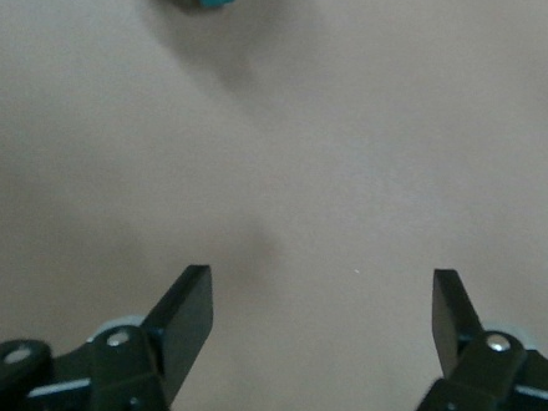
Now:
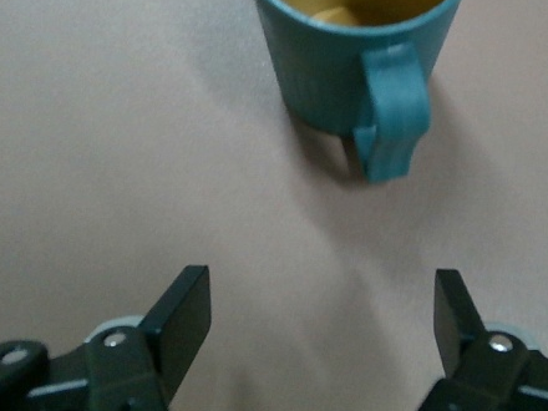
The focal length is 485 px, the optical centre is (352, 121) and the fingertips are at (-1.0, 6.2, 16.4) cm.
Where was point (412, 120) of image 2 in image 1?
out of view
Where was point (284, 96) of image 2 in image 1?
out of view
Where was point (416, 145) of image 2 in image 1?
out of view
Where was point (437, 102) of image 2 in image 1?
out of view
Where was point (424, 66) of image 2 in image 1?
out of view
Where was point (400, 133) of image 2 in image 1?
out of view
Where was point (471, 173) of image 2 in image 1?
[293, 1]
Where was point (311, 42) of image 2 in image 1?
out of view
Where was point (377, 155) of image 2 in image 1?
out of view
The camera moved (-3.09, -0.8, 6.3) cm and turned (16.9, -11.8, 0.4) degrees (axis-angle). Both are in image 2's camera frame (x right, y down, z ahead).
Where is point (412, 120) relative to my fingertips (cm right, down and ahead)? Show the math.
In image 1: out of view, so can't triangulate
Estimated depth ≈ 15.4 cm
Right of the camera = (x - centre x) × depth / focal length = (412 - 352) × 15.4 / 485 = 1.9 cm
Down from the camera = (y - centre y) × depth / focal length = (120 - 121) × 15.4 / 485 = 0.0 cm
From the fingertips = (right, down, depth) - fingertips = (1.9, 0.0, 15.4) - (-1.0, 6.2, 16.4) = (2.9, -6.2, -1.0) cm
Between the fingers? no
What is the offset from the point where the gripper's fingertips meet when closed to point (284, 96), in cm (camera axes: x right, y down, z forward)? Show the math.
In image 1: out of view, so can't triangulate
Estimated depth ≈ 23.1 cm
Right of the camera = (x - centre x) × depth / focal length = (284 - 352) × 23.1 / 485 = -3.2 cm
Down from the camera = (y - centre y) × depth / focal length = (96 - 121) × 23.1 / 485 = -1.2 cm
From the fingertips = (right, down, depth) - fingertips = (-3.2, -1.2, 23.1) - (-1.0, 6.2, 16.4) = (-2.2, -7.4, 6.7) cm
Between the fingers? no
